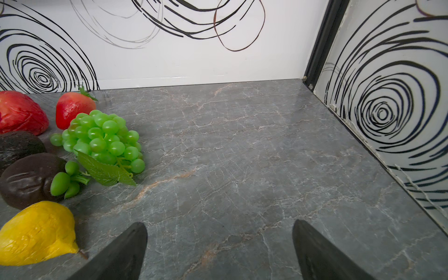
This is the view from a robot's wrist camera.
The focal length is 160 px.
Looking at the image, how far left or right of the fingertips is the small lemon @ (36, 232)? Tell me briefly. Estimate: 15.9 centimeters left.
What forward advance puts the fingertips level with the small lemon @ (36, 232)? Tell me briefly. Approx. 2.8 centimeters.
